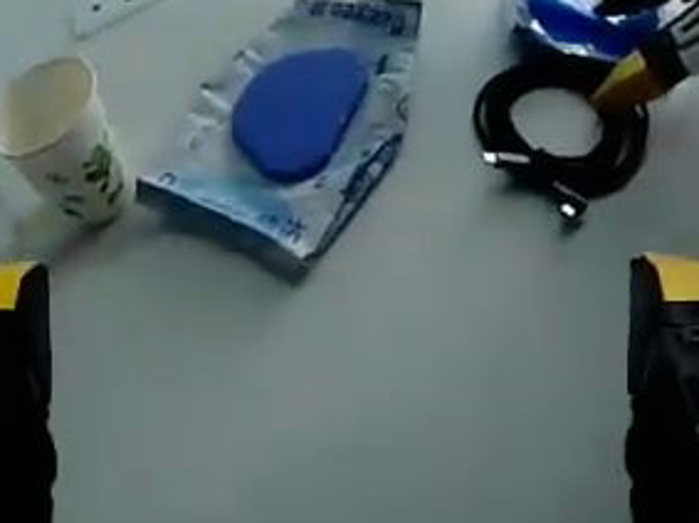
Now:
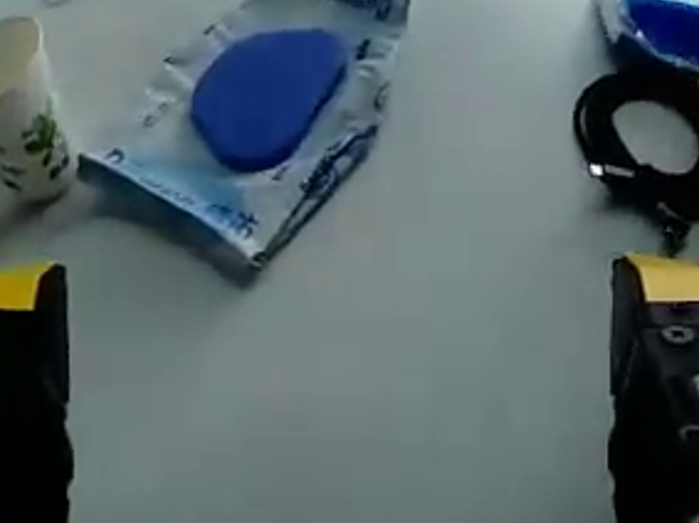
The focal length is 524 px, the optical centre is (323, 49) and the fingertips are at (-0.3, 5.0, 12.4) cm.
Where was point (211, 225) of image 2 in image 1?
[263, 233]
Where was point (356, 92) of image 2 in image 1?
[380, 104]
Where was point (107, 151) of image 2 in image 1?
[160, 174]
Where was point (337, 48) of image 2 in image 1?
[358, 64]
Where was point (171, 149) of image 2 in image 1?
[218, 167]
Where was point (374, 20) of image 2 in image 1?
[389, 36]
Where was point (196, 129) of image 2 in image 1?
[238, 148]
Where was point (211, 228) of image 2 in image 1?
[263, 235]
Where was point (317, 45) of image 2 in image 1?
[340, 63]
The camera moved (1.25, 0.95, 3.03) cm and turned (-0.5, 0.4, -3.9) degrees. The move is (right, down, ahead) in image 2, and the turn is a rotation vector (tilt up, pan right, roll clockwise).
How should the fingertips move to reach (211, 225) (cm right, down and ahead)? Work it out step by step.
Same point in image 1: (263, 233)
Lens distortion: too large to triangulate
Estimated depth ≈ 21.3 cm
Right of the camera ≈ -4.8 cm
Down from the camera ≈ 7.6 cm
From the fingertips = (right, down, depth) − fingertips = (-4.8, 7.6, 21.3) − (-0.3, 5.0, 12.4) = (-4.5, 2.6, 8.9) cm
Would the fingertips close on that exact spot? no
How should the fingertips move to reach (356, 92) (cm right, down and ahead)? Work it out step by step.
Same point in image 1: (380, 104)
Lens distortion: small
Without the rotation = (380, 104) rotated by (0.5, -0.4, 3.9) degrees = (373, 103)
Parallax in x = 373 − 356 = 17 px
Pixels from centre = 373 − 323 = 50 px
Depth = (focal length × move right − pixels from centre × move ahead) ÷ parallax = (524 × 1.25 − 50 × 3.03) ÷ 17 = (655 − 151.5) ÷ 17 = 503.5 ÷ 17 = 29.6 cm
Right of the camera = (x − centre x) × depth ÷ focal length = (356 − 323) × 29.6 ÷ 524 = 1.9 cm
Down from the camera = (y − centre y) × depth ÷ focal length = (92 − 49) × 29.6 ÷ 524 = 2.4 cm
From the fingertips = (right, down, depth) − fingertips = (1.9, 2.4, 29.6) − (-0.3, 5.0, 12.4) = (2.2, -2.6, 17.2) cm
Would the fingertips close on that exact spot? no
